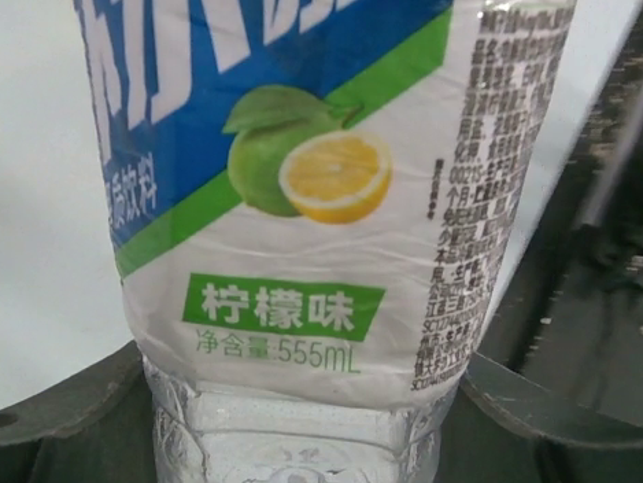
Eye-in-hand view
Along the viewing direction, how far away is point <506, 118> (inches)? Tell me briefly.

The range from the camera to point <506, 118> is 2.6 in.

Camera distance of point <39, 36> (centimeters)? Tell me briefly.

Point <39, 36> is at a depth of 47.2 cm.

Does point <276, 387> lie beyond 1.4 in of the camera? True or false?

True.

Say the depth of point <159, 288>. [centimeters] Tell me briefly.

The z-distance from the camera to point <159, 288> is 7.8 cm.

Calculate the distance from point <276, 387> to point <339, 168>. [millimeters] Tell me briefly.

The direct distance between point <276, 387> and point <339, 168> works out to 37 mm.

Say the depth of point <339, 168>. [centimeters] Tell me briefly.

Point <339, 168> lies at roughly 6.7 cm from the camera.

